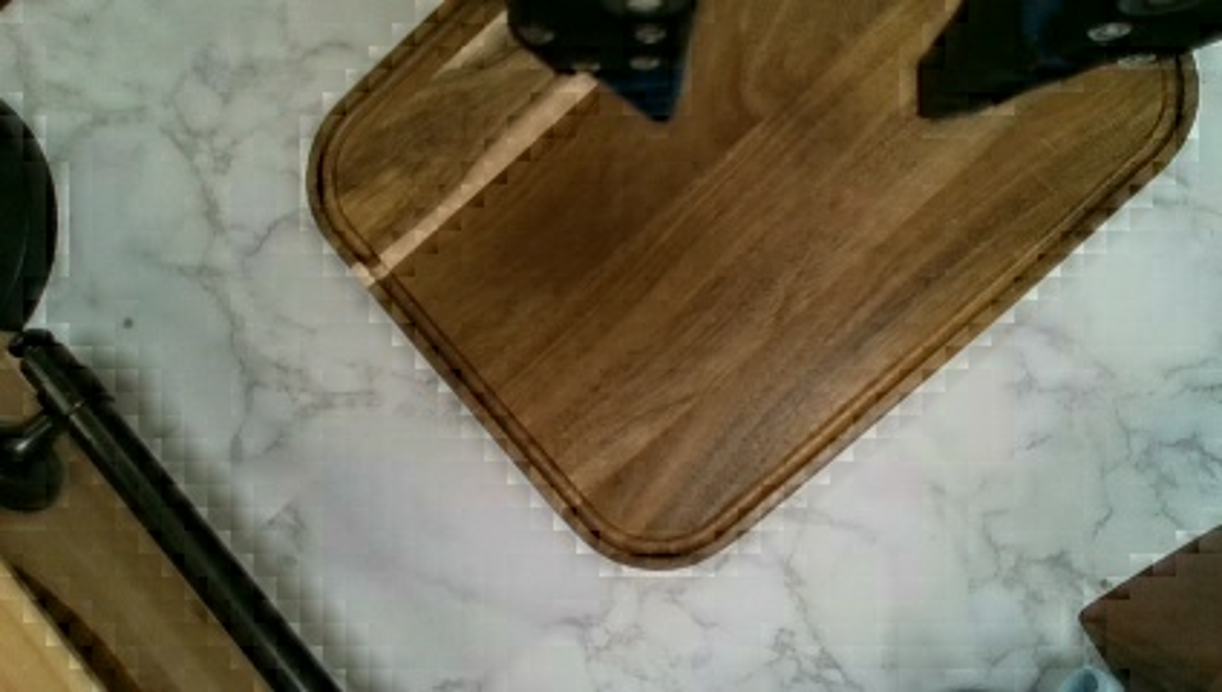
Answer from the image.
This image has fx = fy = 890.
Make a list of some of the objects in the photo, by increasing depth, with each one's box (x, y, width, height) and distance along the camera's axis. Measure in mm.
1. wooden cutting board: [1081, 528, 141, 164], 381 mm
2. black metal bar: [9, 332, 331, 360], 396 mm
3. black round object: [0, 447, 66, 66], 401 mm
4. wooden cutting board: [308, 0, 888, 568], 451 mm
5. black round object: [0, 101, 58, 231], 479 mm

